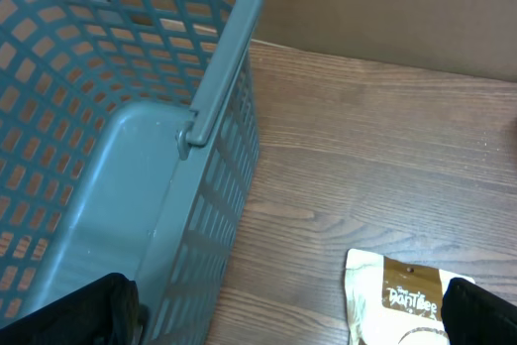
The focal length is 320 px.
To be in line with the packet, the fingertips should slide thirteen centimetres right.
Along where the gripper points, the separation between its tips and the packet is twenty centimetres.
